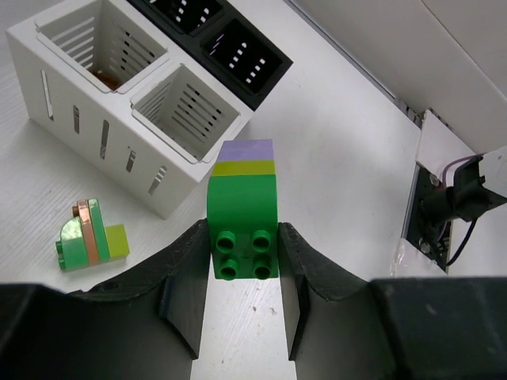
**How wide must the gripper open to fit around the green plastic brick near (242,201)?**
1.2 in

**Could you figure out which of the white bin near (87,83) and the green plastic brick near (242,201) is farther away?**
the white bin

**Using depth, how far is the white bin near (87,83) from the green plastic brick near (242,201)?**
7.7 in

